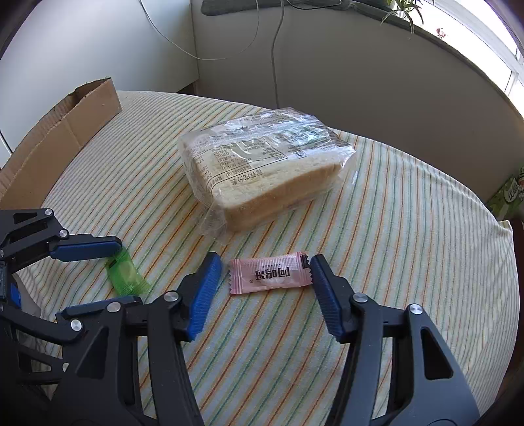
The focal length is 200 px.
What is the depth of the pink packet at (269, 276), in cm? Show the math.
Physical size ≈ 1.9 cm
Edges: (267, 257), (271, 289)
Size in pixels = √((271 − 267)² + (289 − 257)²) = 32 px
Distance = focal length × physical size / size in pixels = 200 × 1.9 / 32 = 11.9 cm
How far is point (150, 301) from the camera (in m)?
0.105
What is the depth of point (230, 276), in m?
0.118
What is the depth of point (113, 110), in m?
0.225
